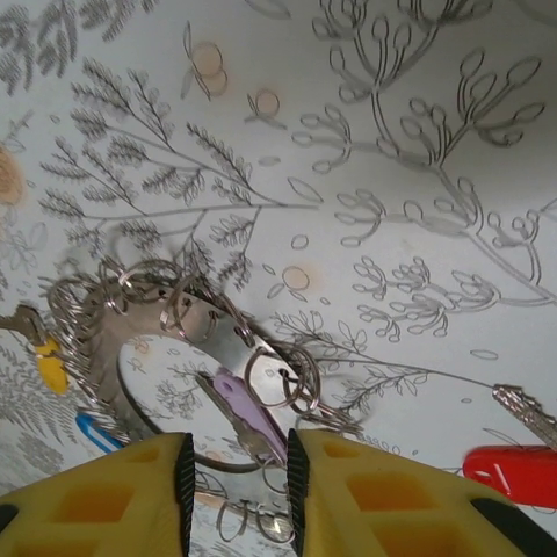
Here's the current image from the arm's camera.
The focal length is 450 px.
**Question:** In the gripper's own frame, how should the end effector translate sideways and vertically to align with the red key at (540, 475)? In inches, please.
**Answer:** 3.6 in right; 1.6 in down

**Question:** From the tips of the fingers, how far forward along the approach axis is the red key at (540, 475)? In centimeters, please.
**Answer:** 2.9 cm

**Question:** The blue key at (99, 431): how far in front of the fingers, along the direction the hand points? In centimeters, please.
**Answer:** 14.3 cm

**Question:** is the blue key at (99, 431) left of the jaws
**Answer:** yes

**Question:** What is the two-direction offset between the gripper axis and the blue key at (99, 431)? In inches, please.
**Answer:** 3.3 in left; 5.2 in down

